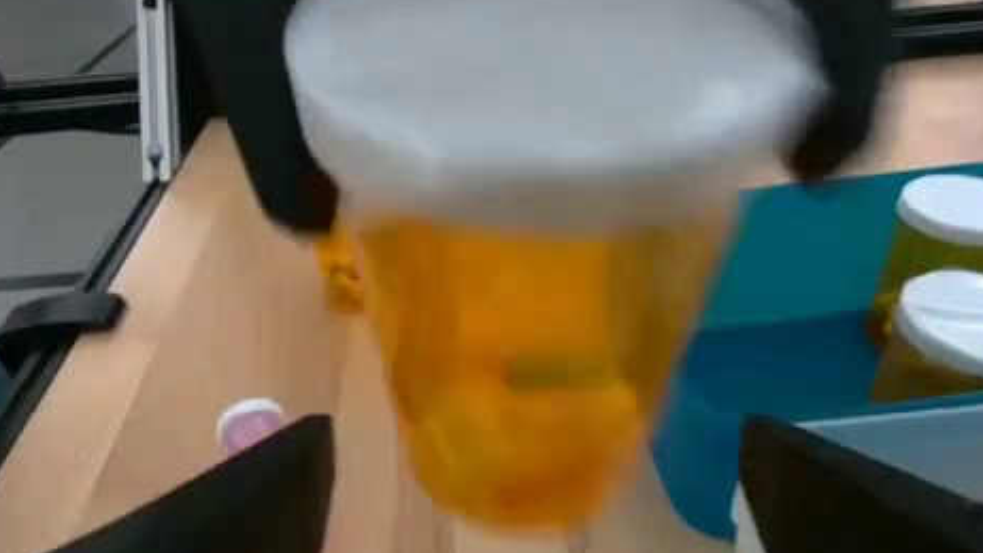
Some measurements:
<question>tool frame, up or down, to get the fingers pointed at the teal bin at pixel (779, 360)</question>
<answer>down</answer>
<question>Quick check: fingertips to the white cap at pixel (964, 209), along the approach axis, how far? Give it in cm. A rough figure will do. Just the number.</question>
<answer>16</answer>
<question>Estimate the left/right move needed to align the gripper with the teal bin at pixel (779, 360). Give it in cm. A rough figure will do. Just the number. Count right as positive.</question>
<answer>12</answer>
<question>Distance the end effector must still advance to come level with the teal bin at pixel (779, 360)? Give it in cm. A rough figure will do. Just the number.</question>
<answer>18</answer>
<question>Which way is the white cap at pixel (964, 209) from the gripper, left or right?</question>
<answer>right</answer>
